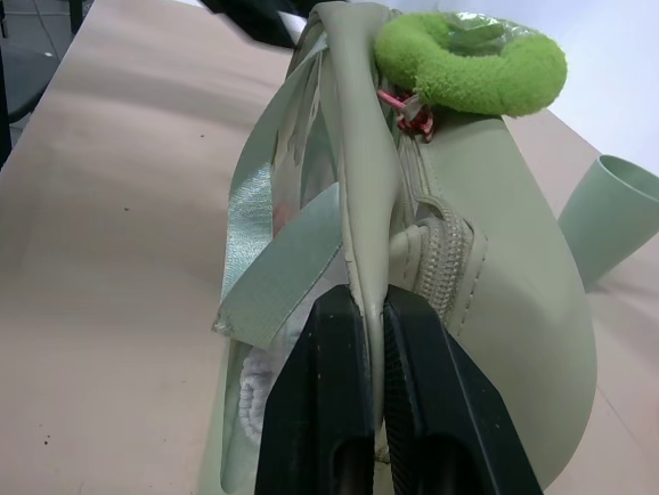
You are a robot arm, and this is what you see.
What is the distance between the camera and the zipper at x=441, y=254, in mm?
approx. 103 mm
What is the distance between the camera and point x=422, y=250, in mm?
approx. 105 mm
What is the distance between the camera and point x=287, y=137, in mm?
approx. 213 mm
What is the distance between the camera and point x=463, y=262, in mm?
approx. 103 mm
What is the distance between the camera and point x=551, y=468, in mm?
approx. 105 mm
What is the distance between the camera and point x=356, y=107, in mm?
approx. 131 mm
